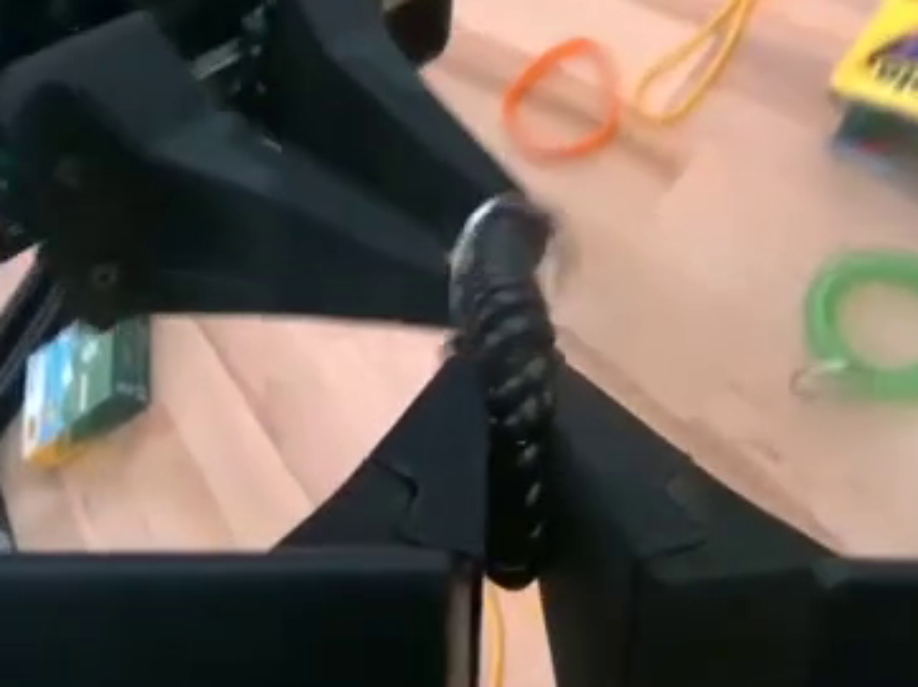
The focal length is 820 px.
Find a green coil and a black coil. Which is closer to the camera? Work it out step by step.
Green coil: at (898, 318), depth ~ 25.6 cm
Black coil: at (510, 419), depth ~ 9.2 cm
Depths: 9.2 < 25.6
Closer to the camera: black coil
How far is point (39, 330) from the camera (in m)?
0.58
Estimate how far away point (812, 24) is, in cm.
31.3
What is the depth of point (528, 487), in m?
0.09
